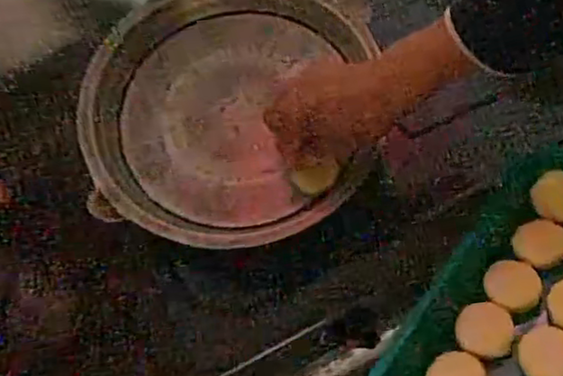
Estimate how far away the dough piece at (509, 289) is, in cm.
47.5
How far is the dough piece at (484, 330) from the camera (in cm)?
45.3
